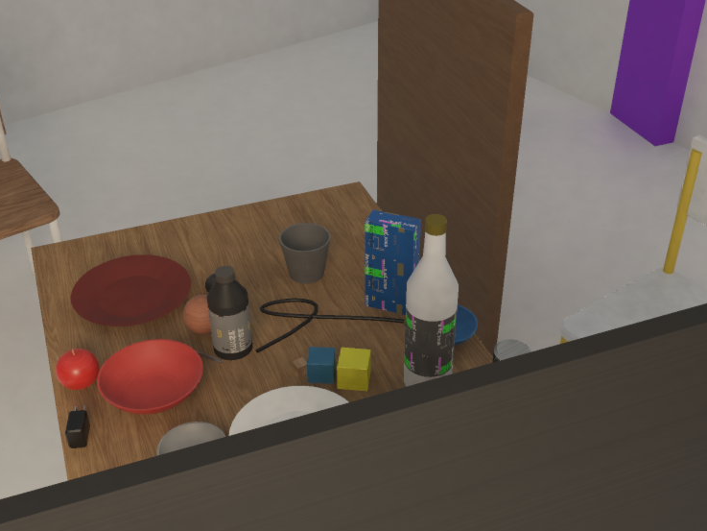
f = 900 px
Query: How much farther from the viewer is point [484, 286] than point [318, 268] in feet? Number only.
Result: 3.2
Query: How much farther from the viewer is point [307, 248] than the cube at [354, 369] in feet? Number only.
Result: 0.9
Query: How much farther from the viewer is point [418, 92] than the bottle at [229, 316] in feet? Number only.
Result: 4.3
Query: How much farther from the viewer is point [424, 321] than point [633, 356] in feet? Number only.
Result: 2.0
